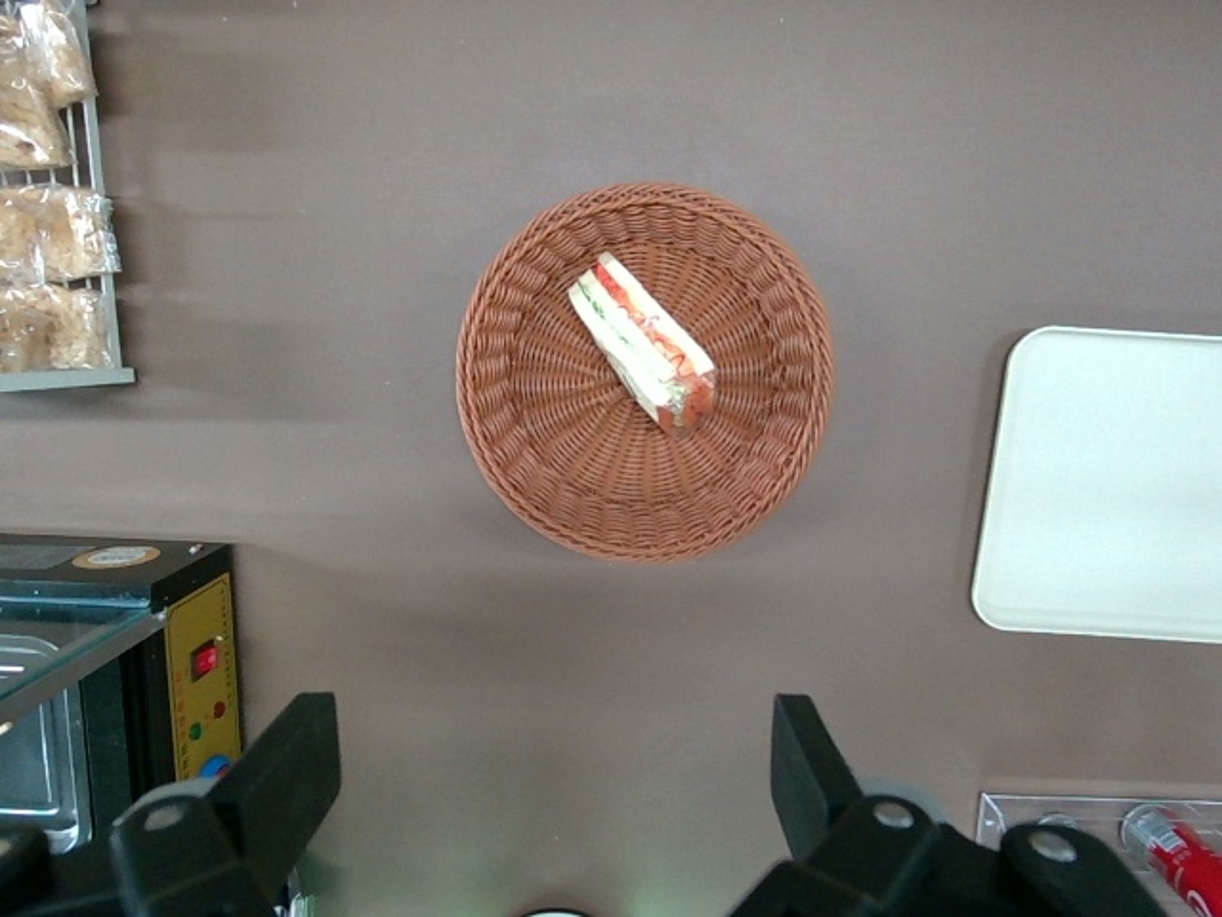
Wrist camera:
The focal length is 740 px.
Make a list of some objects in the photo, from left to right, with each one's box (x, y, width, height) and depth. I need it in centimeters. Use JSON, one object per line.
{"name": "bagged bread", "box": [0, 183, 120, 98], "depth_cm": 60.0}
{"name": "bagged bread", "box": [0, 285, 113, 86], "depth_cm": 61.2}
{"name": "white tray", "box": [0, 0, 136, 392], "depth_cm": 59.5}
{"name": "black toaster oven", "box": [0, 535, 242, 317], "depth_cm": 53.4}
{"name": "brown wicker basket", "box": [458, 183, 374, 379], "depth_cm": 62.5}
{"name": "wrapped sandwich", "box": [567, 252, 149, 184], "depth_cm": 50.9}
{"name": "white tray", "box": [972, 327, 250, 315], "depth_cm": 63.9}
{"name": "red soda can", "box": [1121, 804, 101, 113], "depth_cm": 65.6}

